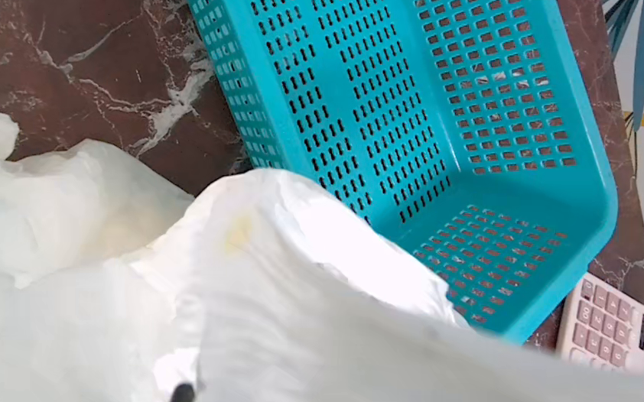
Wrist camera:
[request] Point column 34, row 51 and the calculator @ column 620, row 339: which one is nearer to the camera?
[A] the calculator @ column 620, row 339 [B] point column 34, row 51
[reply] B
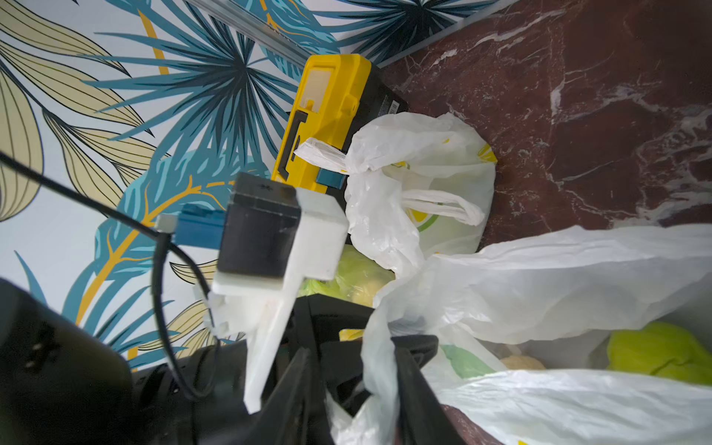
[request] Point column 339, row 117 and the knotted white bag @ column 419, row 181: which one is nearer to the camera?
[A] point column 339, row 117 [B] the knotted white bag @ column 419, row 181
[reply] B
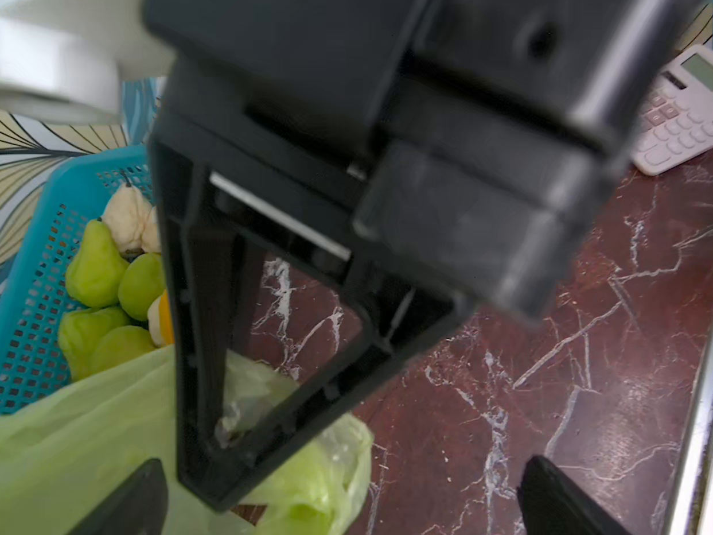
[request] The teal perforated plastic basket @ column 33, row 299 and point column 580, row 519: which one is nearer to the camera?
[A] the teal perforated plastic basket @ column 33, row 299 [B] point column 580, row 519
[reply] B
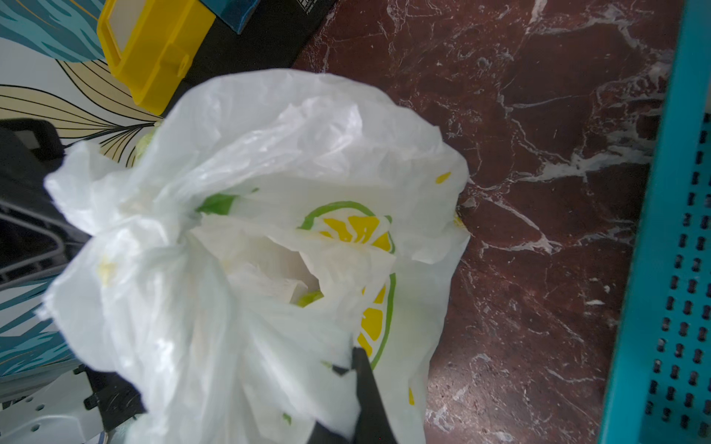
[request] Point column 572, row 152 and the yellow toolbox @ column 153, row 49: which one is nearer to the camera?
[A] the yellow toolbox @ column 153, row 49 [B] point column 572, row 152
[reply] B
